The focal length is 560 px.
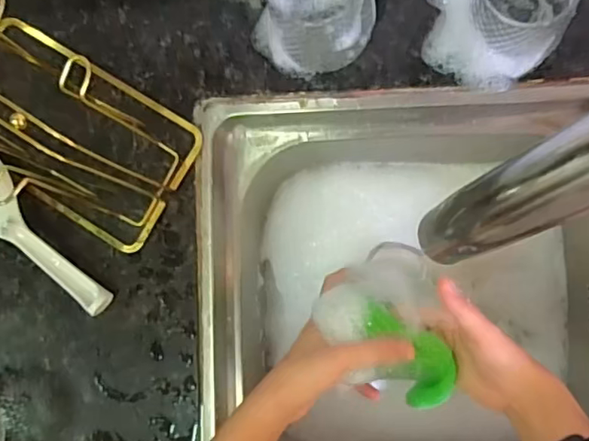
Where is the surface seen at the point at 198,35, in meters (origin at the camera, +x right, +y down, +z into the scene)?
(-0.088, -0.167, 0.547)

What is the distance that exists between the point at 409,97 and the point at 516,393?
10.79 inches

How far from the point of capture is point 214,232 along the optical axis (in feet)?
1.739

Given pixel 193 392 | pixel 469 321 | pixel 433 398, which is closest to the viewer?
pixel 469 321

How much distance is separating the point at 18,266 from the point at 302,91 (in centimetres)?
31.2

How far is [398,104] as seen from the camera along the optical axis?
1.706 feet

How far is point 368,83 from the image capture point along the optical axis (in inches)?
20.45

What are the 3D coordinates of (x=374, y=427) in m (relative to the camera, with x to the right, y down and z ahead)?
(0.087, 0.227, 0.580)

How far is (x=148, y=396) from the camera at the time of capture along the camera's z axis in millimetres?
506

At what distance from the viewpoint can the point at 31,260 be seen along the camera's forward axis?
1.698 feet

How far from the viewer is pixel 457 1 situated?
472 mm

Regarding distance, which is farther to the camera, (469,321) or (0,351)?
(0,351)

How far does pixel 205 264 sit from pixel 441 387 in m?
0.238

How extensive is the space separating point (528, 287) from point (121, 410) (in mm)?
442

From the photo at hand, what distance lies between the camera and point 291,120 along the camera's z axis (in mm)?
545

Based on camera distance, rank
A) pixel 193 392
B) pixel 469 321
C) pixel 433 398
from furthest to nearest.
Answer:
pixel 193 392
pixel 433 398
pixel 469 321

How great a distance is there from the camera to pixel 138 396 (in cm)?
50.8

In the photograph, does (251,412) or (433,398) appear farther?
(433,398)

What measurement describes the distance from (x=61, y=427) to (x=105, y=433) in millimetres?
43

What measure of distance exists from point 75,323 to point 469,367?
356 mm

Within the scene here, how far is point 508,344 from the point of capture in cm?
39.6

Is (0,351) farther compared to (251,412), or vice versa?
(0,351)

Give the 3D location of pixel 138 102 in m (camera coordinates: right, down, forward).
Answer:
(-0.144, -0.106, 0.544)
